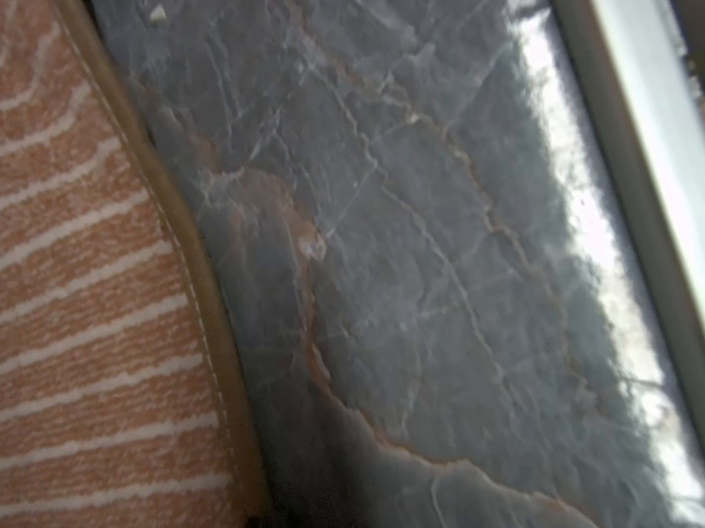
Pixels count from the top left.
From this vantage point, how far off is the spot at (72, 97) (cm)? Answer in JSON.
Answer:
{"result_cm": 9.9}
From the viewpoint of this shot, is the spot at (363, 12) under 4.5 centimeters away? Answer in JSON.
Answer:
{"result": false}
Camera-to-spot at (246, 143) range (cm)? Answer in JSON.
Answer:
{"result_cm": 9.7}
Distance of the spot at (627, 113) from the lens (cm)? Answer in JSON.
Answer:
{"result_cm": 8.6}
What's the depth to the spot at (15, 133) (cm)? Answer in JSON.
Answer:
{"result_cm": 10.1}
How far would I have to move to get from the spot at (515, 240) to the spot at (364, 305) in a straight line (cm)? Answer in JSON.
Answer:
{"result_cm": 3.1}
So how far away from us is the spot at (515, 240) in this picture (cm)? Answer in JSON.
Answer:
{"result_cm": 8.7}
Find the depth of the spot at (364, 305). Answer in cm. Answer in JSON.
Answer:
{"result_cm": 9.1}
